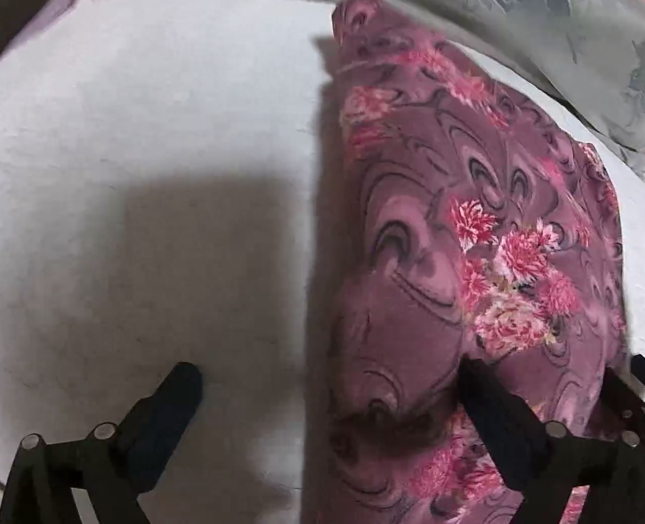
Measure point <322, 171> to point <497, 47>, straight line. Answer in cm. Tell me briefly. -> Straight line: 25.5 cm.
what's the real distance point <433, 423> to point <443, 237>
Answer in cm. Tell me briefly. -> About 6.2 cm apart.
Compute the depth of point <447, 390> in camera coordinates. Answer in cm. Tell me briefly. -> Estimated at 9.1 cm.
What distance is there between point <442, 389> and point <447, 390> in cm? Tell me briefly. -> It comes to 0.3 cm.
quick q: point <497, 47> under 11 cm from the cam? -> No
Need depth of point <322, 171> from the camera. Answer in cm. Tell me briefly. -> Its depth is about 14.4 cm.
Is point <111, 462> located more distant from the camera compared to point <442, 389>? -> No
